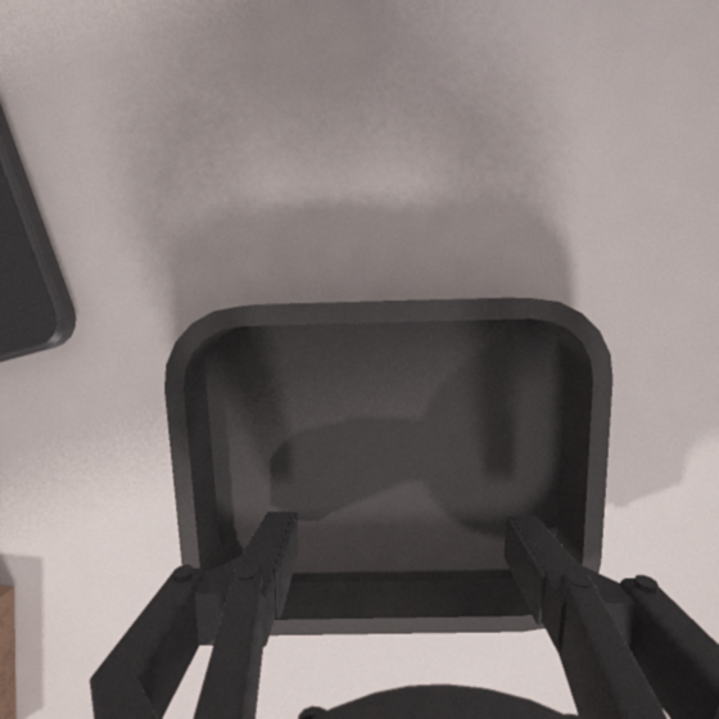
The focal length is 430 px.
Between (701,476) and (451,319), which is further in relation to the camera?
(701,476)

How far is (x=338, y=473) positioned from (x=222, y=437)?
0.133ft

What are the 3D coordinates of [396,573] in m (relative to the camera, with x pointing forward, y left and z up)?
(0.152, -0.013, -0.075)

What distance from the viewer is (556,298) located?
0.139m

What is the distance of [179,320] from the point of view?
142 millimetres

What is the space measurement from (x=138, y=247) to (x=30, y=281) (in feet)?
0.108

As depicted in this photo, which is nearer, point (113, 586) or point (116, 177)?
point (116, 177)

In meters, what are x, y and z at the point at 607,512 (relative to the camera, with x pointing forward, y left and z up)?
(0.150, -0.086, -0.053)

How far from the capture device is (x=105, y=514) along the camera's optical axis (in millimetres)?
153

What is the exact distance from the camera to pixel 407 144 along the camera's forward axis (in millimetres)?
133

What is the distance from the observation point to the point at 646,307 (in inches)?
5.49

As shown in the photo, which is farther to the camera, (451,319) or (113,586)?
(113,586)

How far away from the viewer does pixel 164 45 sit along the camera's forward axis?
129 millimetres

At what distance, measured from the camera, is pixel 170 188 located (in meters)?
0.136

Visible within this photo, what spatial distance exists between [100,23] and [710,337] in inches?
8.36

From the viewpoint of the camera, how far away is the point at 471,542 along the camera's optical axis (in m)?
0.149

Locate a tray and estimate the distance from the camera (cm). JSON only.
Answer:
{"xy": [392, 452], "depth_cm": 14.5}

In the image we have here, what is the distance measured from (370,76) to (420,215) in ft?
0.141
